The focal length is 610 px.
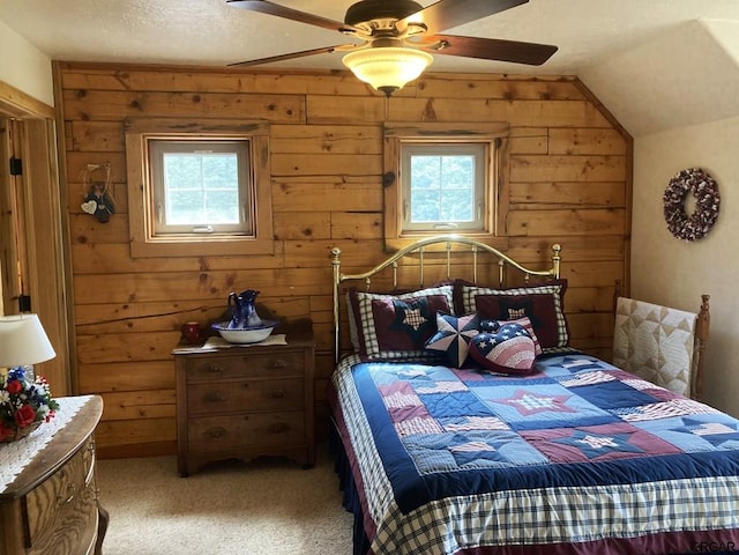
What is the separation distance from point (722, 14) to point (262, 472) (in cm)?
315

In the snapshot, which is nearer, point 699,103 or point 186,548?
point 186,548

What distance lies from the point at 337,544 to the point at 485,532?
1.04 metres

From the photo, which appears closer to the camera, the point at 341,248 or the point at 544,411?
the point at 544,411

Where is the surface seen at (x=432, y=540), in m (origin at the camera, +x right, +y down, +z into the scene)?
(0.18, 0.76, 1.77)

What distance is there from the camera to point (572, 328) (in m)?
3.99

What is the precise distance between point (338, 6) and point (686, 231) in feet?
7.49

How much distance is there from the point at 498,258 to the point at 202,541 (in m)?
2.31

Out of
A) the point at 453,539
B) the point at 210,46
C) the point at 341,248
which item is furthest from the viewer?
the point at 341,248

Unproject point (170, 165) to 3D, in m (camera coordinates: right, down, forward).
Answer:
(-1.18, -0.66, 3.62)

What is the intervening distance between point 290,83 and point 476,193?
133 centimetres

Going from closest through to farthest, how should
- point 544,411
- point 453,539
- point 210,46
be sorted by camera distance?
point 453,539 < point 544,411 < point 210,46

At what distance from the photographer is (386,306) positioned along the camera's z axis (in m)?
3.40

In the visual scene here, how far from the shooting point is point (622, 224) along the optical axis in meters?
3.98

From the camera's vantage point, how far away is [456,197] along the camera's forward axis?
12.8 ft

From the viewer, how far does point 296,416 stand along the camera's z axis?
132 inches

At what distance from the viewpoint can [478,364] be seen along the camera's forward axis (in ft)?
10.5

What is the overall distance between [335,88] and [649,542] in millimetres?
2802

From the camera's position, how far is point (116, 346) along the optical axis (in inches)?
140

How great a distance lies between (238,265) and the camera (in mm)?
3604

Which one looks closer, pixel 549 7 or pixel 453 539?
pixel 453 539

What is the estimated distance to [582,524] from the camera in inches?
73.2

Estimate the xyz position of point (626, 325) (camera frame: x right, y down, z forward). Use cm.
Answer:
(154, 29, 369)
